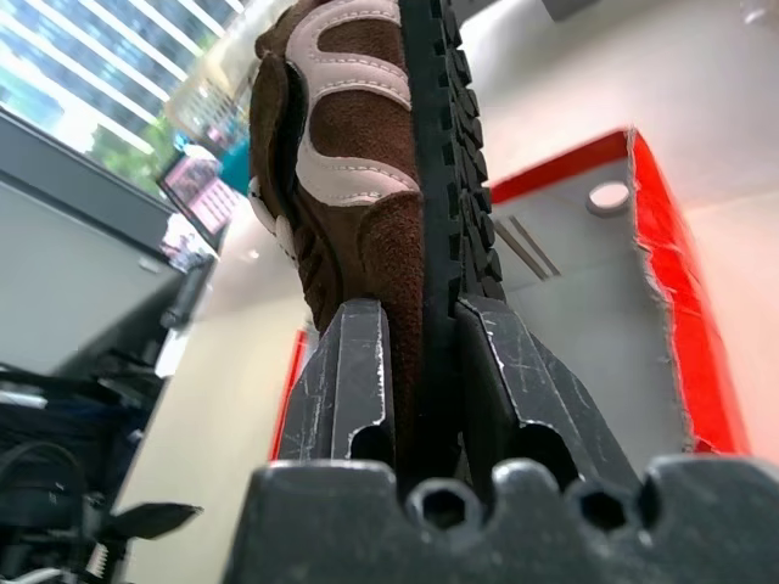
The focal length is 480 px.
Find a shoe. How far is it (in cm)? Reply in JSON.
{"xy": [369, 170], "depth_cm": 10.7}
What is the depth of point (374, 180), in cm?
10.6
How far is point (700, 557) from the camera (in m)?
0.046
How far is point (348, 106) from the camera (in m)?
0.114
